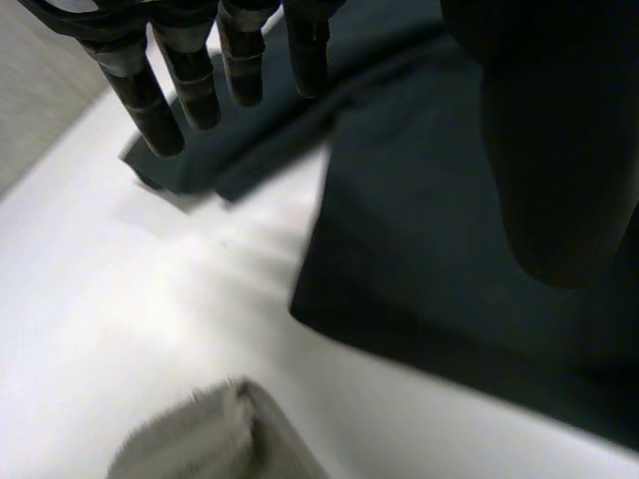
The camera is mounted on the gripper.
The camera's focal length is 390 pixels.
Question: Let me know the depth of pixel <346, 136>.
[1] 29.9 cm [2] 6.3 cm [3] 13.7 cm
Answer: 1

Question: Please compare pixel <466, 393> and pixel <92, 103> and say which is nearer to the camera.
[1] pixel <92, 103> [2] pixel <466, 393>
Answer: 2

Question: What distance is pixel <258, 239> from the camera at?
[1] 27.9 cm [2] 45.2 cm
Answer: 1

Question: Which is closer to where the photo was taken from, pixel <50, 409> or pixel <299, 445>?
[1] pixel <299, 445> [2] pixel <50, 409>
Answer: 1

Question: Compute the norm of the vector from pixel <50, 409> to pixel <466, 393>.
[1] 13.0 cm [2] 6.0 cm [3] 2.8 cm [4] 28.3 cm
Answer: 4

Question: Please estimate how far pixel <299, 445> lies from pixel <528, 320>.
[1] 20.1 cm [2] 12.2 cm
Answer: 2

